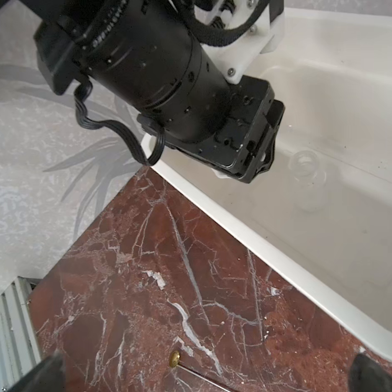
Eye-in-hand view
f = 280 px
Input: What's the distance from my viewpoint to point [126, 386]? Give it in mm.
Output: 394 mm, roughly.
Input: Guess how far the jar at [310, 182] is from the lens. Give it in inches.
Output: Somewhere near 16.0 in.
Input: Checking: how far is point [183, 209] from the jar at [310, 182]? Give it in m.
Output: About 0.213 m.
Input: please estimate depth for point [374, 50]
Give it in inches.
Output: Around 10.9 in.
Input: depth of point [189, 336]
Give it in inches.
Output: It's about 15.2 in away.
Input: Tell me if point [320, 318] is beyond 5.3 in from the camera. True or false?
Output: True.
